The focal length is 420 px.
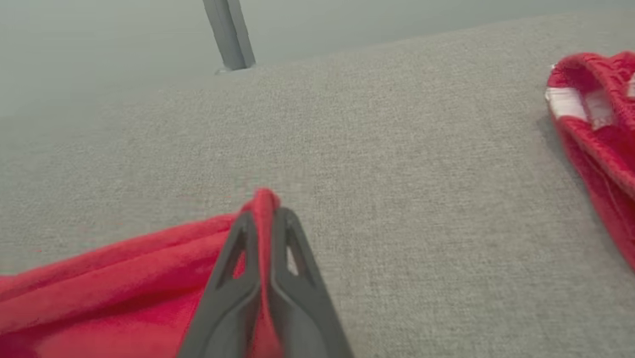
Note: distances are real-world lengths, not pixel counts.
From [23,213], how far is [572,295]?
28.9cm

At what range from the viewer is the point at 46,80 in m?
0.726

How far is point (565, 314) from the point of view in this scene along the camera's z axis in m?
0.153

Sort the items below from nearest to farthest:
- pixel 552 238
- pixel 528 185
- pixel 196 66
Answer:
pixel 552 238 → pixel 528 185 → pixel 196 66

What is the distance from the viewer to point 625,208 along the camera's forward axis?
17.6 centimetres

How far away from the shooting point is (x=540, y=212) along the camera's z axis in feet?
0.617

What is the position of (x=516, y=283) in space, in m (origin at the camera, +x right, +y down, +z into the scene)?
(0.072, 0.038, 0.163)

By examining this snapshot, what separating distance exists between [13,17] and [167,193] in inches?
26.32

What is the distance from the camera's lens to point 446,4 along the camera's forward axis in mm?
622

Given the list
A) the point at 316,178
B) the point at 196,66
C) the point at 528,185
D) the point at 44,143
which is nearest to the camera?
the point at 528,185

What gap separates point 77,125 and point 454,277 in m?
0.321

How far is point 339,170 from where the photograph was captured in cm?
22.6

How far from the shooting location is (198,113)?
0.313m

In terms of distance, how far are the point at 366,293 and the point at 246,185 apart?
94 millimetres

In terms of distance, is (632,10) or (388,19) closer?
(632,10)

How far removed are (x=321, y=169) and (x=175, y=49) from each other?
1.849 feet

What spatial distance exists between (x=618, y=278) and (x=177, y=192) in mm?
201

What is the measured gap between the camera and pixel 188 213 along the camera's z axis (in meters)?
0.216

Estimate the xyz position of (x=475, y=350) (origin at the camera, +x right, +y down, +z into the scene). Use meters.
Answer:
(0.052, 0.057, 0.146)

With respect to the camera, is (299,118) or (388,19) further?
(388,19)

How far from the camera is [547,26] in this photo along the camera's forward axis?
347 mm

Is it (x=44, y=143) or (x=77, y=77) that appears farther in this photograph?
(x=77, y=77)

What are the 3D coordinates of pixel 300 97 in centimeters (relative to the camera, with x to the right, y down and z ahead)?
(-1.3, -5.9, 30.6)
